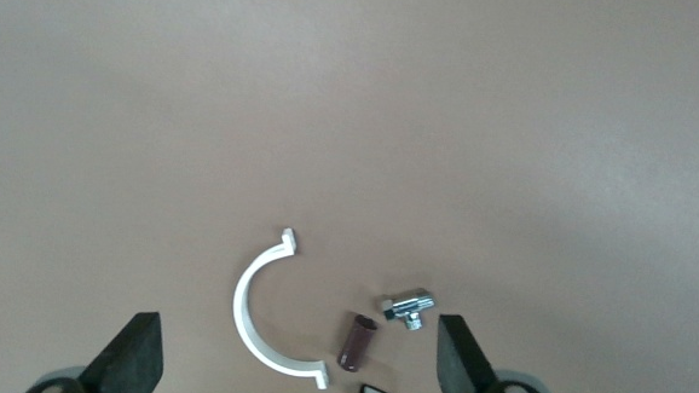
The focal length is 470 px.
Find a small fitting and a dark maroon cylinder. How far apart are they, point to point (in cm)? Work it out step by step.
Small fitting: at (404, 306), depth ~ 54.6 cm
Dark maroon cylinder: at (364, 327), depth ~ 55.0 cm
Offset in the image plane ~ 5.3 cm
Depth offset = 55.0 - 54.6 = 0.4 cm
Straight-line distance = sqrt(offset in the image plane**2 + depth offset**2) = sqrt(5.3**2 + 0.4**2) = 5.3 cm
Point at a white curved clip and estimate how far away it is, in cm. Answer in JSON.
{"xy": [292, 367], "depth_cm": 57.3}
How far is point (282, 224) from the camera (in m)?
0.573
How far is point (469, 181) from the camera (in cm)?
53.8
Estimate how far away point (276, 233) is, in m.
0.575
